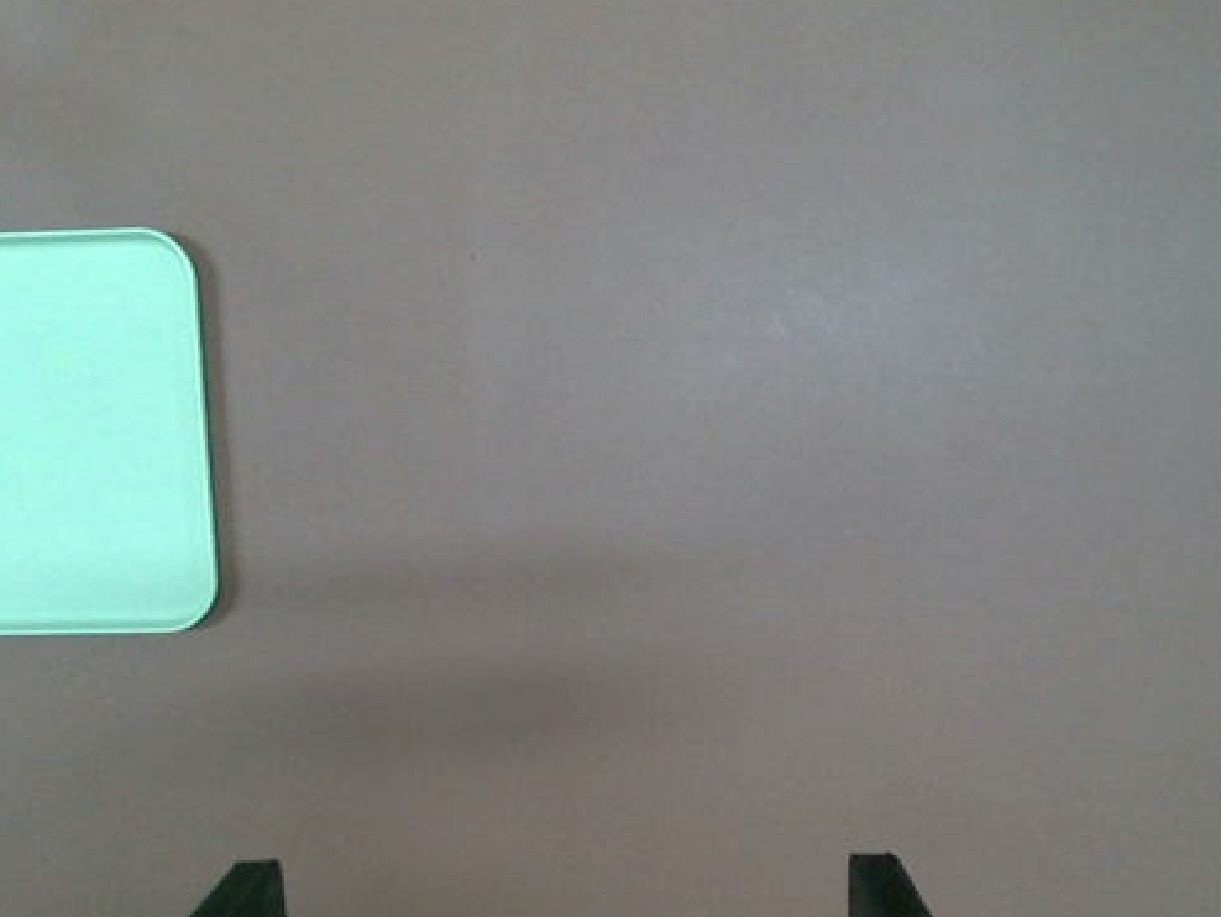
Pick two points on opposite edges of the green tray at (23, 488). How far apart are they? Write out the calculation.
True size ≈ 26.6 cm
Edges: (18, 235), (26, 633)
Size in pixels = sqrt((26 - 18)^2 + (633 - 235)^2) = 398 px
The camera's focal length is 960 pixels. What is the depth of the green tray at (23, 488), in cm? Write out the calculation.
Distance from the camera = focal length * true size / size in pixels = 960 * 26.6 / 398 = 64.2 cm
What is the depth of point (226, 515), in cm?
63.8
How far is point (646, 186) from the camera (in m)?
0.60
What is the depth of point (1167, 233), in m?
0.60
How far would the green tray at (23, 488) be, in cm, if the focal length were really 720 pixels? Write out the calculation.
Distance from the camera = focal length * true size / size in pixels = 720 * 26.6 / 398 = 48.1 cm
